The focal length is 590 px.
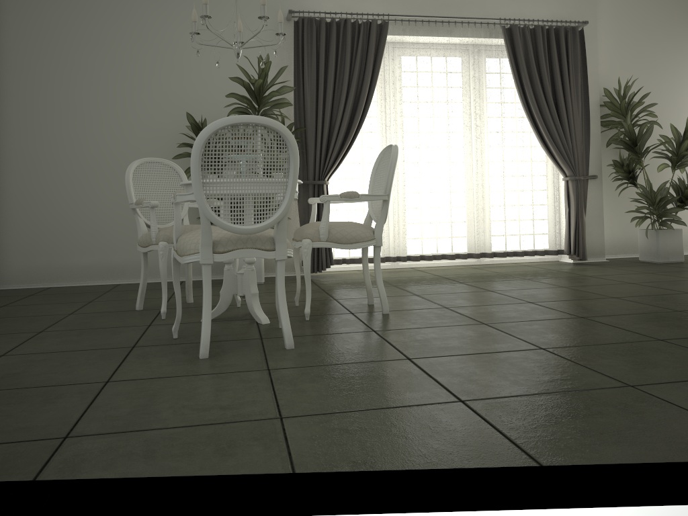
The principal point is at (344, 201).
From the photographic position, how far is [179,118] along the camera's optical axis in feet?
19.3

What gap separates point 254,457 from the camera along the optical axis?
1524mm

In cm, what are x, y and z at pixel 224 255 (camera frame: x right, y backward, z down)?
(-54, -267, 24)

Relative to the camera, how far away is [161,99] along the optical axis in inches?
231

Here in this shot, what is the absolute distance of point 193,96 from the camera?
5918 millimetres

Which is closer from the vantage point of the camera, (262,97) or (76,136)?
(262,97)

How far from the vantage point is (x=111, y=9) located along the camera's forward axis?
5.79 meters

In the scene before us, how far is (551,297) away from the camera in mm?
4107

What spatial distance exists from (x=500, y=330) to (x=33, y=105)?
190 inches

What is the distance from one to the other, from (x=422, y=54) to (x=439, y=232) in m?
1.89

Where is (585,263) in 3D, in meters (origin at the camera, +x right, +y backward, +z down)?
(2.67, -6.55, 0.67)

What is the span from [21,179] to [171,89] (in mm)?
1641

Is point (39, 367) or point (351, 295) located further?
point (351, 295)

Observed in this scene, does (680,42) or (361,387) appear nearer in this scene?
(361,387)

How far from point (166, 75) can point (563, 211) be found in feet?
14.7

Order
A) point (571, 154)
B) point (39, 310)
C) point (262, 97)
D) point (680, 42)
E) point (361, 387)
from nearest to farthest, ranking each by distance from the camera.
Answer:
point (361, 387) → point (39, 310) → point (262, 97) → point (571, 154) → point (680, 42)

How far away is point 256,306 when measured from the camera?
3.48 metres

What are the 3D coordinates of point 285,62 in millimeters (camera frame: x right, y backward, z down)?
(-604, -6098, -1430)

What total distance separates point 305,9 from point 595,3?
3348 millimetres

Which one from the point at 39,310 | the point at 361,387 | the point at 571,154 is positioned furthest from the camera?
the point at 571,154

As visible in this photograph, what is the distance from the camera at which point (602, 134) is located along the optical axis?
7088 millimetres

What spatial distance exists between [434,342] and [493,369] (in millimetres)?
518

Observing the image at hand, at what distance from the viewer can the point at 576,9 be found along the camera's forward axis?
265 inches
